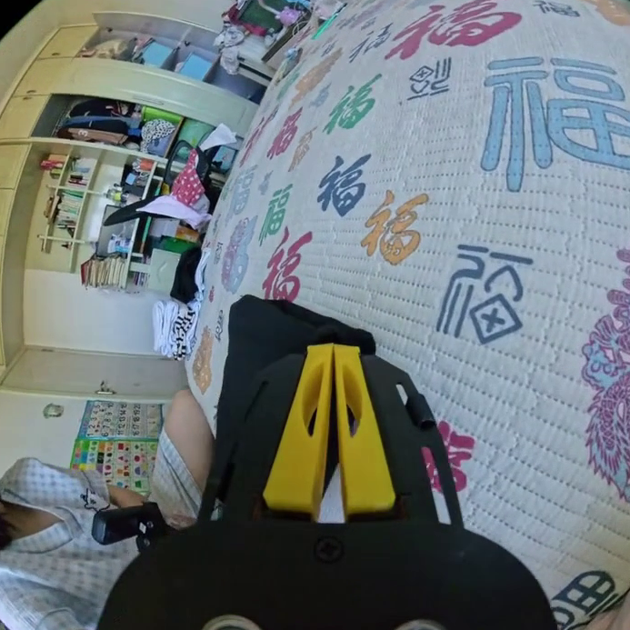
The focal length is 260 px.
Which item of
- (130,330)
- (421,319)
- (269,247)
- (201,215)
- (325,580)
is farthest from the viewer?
(130,330)

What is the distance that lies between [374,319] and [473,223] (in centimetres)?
11.3

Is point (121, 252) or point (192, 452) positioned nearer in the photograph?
point (192, 452)

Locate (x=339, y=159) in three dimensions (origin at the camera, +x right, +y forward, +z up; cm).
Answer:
(2.9, 30.6, 20.5)

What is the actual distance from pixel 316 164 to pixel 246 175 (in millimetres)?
404

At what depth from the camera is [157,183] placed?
2048 mm

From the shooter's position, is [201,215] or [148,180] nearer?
[201,215]

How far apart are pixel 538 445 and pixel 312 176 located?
0.397 meters

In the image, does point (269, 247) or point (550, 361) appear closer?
point (550, 361)

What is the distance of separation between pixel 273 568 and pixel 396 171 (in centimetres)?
28.7

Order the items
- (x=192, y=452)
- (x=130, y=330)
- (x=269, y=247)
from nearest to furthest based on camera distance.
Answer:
(x=269, y=247), (x=192, y=452), (x=130, y=330)

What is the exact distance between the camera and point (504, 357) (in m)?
0.129

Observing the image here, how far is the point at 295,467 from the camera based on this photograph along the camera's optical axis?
62mm

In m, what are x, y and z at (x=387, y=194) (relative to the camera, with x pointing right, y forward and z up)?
(0.068, 0.231, 0.119)

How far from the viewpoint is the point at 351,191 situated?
0.276m

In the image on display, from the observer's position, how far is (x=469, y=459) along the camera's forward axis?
129 millimetres

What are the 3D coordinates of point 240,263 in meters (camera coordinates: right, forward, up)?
(-0.161, 0.541, 0.114)

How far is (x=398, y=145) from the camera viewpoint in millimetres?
231

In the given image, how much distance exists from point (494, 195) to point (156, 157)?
2686 millimetres

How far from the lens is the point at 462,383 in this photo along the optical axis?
14.8 centimetres

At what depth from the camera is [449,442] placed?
0.144 metres

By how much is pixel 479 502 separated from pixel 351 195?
1.015 ft

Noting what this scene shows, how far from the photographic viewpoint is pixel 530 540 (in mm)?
77
